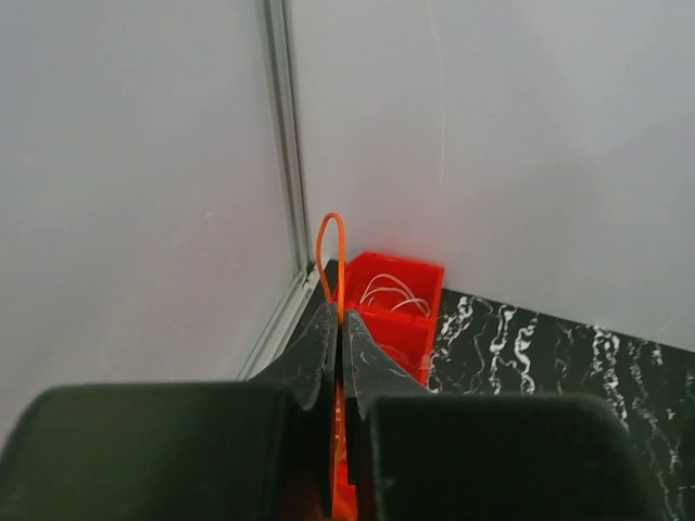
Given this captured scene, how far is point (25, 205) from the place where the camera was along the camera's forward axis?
297mm

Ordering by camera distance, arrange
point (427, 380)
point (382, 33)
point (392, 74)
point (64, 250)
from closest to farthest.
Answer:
point (427, 380), point (64, 250), point (382, 33), point (392, 74)

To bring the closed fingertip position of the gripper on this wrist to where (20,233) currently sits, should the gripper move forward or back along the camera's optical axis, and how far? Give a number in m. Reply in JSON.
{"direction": "forward", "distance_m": 0.148}

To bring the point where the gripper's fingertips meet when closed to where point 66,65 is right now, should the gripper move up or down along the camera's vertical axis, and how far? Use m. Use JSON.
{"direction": "up", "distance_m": 0.162}

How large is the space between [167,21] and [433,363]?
22.58 inches

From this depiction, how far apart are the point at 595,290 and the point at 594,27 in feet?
1.323

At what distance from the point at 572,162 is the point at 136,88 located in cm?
50.0

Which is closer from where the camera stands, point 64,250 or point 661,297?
point 64,250

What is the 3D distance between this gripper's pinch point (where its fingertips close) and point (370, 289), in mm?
624

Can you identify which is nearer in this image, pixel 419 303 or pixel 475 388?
pixel 475 388

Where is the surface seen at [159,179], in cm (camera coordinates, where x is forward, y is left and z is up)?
(41.9, 18.9, 8.4)

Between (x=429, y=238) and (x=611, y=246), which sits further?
(x=429, y=238)

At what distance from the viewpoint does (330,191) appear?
0.706 metres

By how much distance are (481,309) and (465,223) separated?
181 millimetres

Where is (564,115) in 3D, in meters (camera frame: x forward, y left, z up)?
(0.496, -0.254, 0.176)

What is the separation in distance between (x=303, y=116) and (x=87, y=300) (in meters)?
0.386

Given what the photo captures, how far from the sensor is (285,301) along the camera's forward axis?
0.803 meters

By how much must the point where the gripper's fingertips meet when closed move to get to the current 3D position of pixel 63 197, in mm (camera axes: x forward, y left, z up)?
(173, 218, 71)

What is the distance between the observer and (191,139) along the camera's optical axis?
0.450 metres

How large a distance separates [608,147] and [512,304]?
1.094ft

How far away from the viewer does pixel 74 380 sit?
0.377 m

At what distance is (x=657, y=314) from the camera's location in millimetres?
668

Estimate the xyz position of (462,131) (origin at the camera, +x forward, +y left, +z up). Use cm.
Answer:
(55.4, -14.8, 17.4)

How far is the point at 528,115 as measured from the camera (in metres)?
0.510

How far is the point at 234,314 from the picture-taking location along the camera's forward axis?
2.110ft

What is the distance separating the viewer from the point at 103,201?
1.182ft

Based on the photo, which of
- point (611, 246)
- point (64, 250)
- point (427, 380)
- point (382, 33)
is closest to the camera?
point (427, 380)
